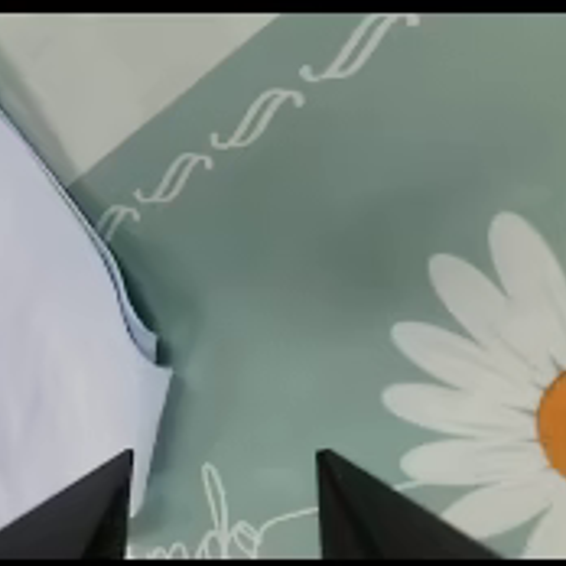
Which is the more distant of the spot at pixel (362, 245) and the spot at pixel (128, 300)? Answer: The spot at pixel (128, 300)
